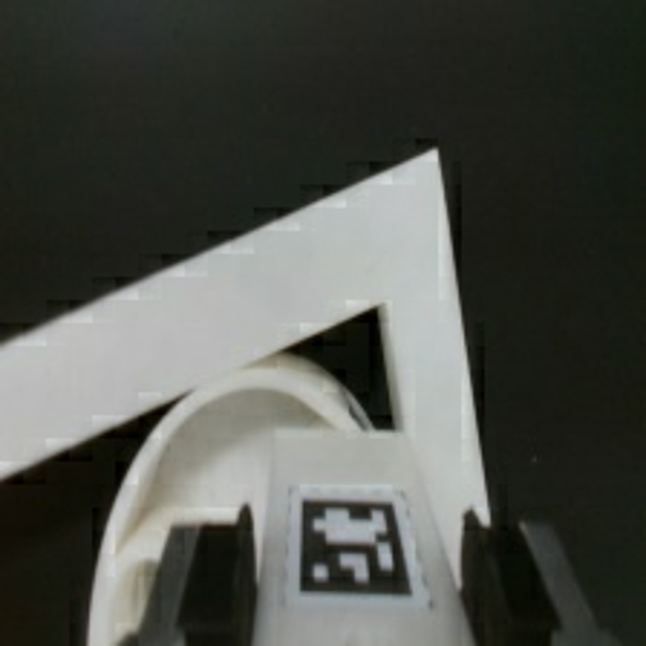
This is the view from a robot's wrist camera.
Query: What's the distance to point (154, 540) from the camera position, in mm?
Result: 136 mm.
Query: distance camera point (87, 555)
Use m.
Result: 0.160 m.
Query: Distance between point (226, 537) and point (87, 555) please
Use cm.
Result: 10.7 cm.
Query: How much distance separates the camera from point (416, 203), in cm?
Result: 12.9 cm.
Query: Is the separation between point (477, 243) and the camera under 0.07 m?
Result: No.
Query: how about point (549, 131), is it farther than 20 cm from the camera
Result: No.
